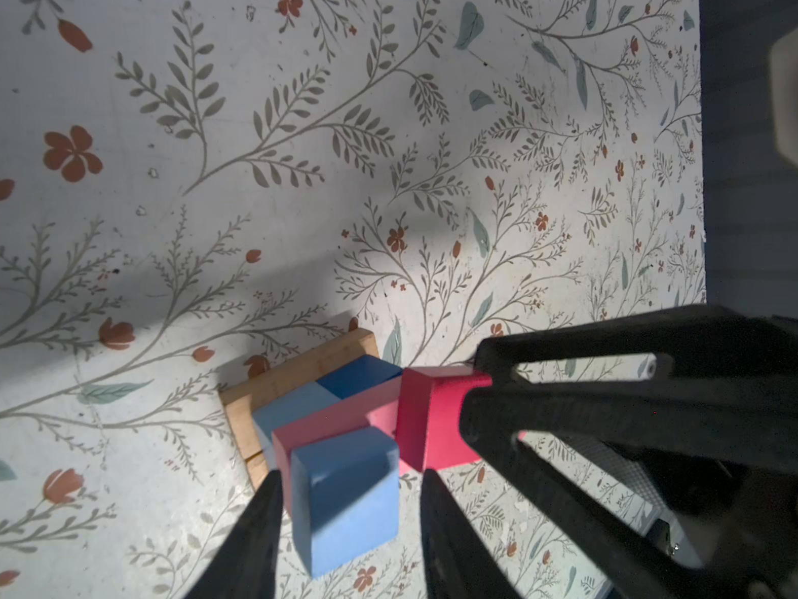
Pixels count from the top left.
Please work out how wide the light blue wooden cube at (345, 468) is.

About 1.3 inches

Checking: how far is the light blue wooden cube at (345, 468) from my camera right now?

About 3.8 inches

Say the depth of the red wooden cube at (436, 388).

About 4.3 inches

